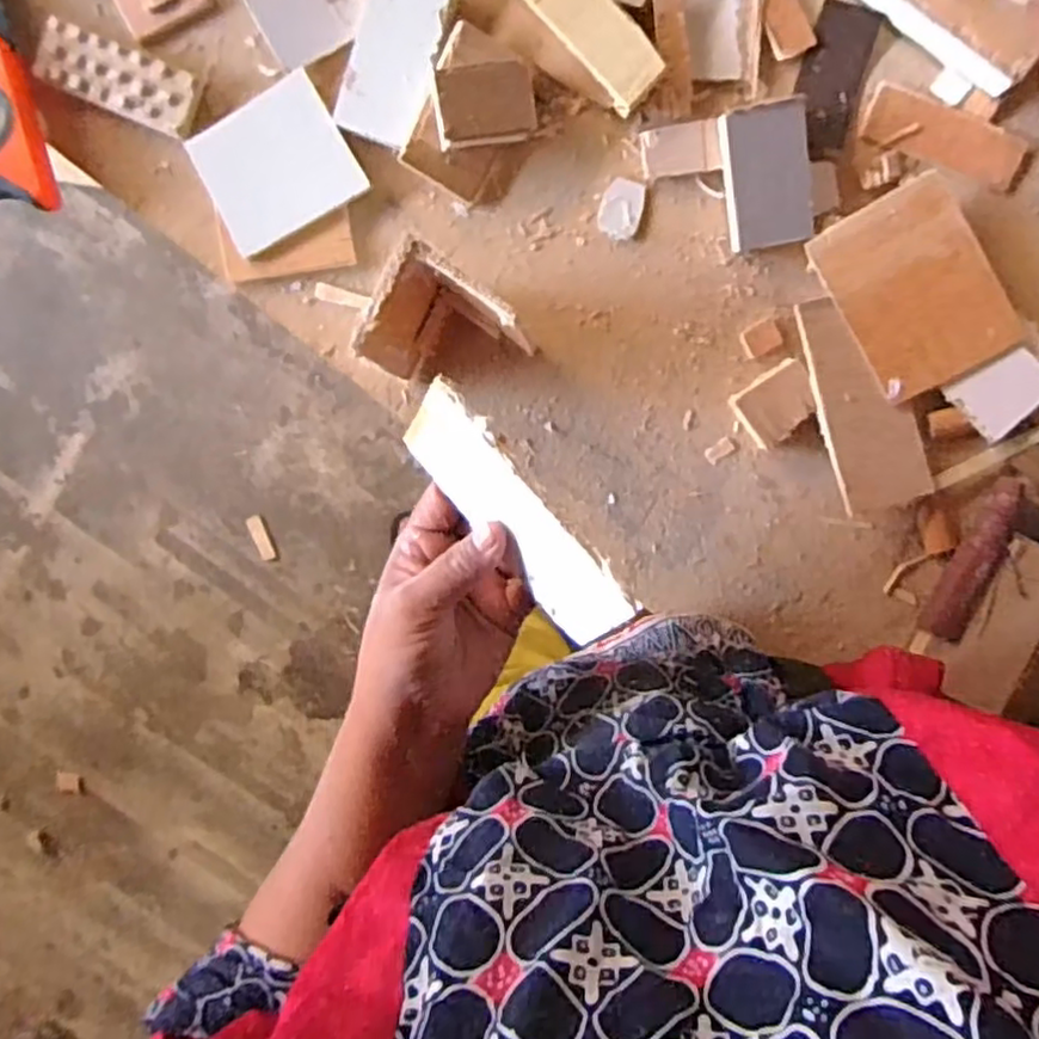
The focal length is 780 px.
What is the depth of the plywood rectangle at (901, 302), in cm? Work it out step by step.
Opposite edges: (867, 204), (966, 375)
True size ≈ 11.5 cm
Size in pixels = √((966 - 867)² + (375 - 204)²) = 198 px
Depth = focal length × true size / size in pixels = 780 × 11.5 / 198 = 45.3 cm
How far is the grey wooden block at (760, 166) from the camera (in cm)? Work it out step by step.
Opposite edges: (760, 103), (775, 247)
True size ≈ 8.4 cm
Size in pixels = √((775 - 760)² + (247 - 103)²) = 145 px
Depth = focal length × true size / size in pixels = 780 × 8.4 / 145 = 45.2 cm
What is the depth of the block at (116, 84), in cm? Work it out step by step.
Opposite edges: (37, 44), (196, 110)
True size ≈ 10.4 cm
Size in pixels = √((196 - 37)² + (110 - 44)²) = 172 px
Depth = focal length × true size / size in pixels = 780 × 10.4 / 172 = 47.2 cm
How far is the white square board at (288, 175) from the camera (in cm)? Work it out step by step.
Opposite edges: (213, 206), (340, 131)
True size ≈ 8.8 cm
Size in pixels = √((340 - 213)² + (206 - 131)²) = 147 px
Depth = focal length × true size / size in pixels = 780 × 8.8 / 147 = 46.7 cm
